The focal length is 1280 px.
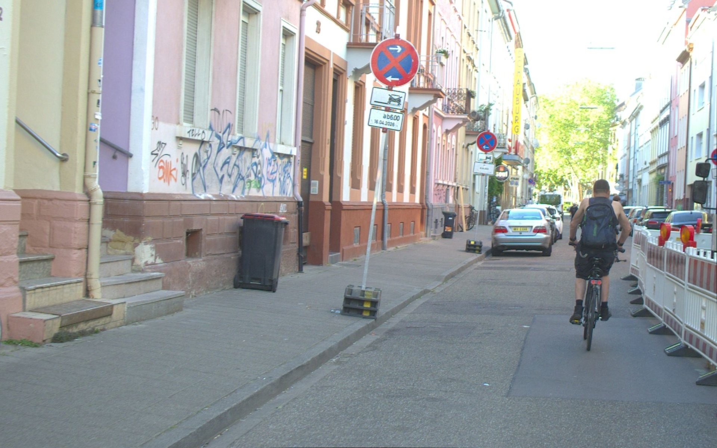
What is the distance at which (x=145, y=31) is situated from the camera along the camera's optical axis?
13743 millimetres

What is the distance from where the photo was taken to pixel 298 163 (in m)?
21.0

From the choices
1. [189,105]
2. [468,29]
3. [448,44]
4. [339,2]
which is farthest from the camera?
[468,29]

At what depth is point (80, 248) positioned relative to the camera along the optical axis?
11.8 m

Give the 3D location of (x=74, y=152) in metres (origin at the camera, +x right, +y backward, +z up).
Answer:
(-2.63, -11.92, 0.62)

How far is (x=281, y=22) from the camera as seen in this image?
19.4 m

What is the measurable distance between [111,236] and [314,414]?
14.3 feet

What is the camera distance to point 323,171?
2412 centimetres

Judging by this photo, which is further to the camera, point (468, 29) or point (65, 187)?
point (468, 29)

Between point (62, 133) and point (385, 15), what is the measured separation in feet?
59.6

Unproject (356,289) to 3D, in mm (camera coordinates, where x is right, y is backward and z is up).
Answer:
(-2, -18604, -1012)

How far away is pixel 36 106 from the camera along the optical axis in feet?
39.2

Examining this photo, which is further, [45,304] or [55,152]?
[55,152]

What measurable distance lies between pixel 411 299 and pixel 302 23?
541cm

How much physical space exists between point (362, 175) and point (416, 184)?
829cm

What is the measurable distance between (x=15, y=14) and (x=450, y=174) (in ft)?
118

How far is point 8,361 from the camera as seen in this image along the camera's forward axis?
9.21 m

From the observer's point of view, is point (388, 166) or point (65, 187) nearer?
point (65, 187)

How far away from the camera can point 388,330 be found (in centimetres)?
1487

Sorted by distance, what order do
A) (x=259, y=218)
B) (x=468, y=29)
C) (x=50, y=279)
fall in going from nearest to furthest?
(x=50, y=279) < (x=259, y=218) < (x=468, y=29)

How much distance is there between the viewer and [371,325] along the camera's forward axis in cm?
1422

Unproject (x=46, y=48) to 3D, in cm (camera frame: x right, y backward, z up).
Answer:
(-290, -1196, 158)

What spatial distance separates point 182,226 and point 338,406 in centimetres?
598
